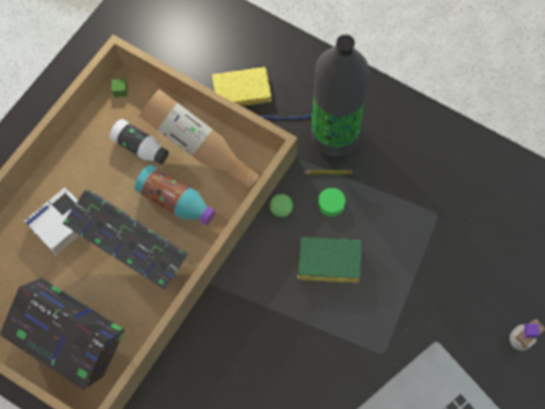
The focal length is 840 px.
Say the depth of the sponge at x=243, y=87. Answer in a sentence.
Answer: The distance from the camera to the sponge at x=243, y=87 is 1.59 m.
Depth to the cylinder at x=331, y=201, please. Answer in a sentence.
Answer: The cylinder at x=331, y=201 sits 1.51 m from the camera.
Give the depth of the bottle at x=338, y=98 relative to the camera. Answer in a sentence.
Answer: The range from the camera to the bottle at x=338, y=98 is 1.36 m.
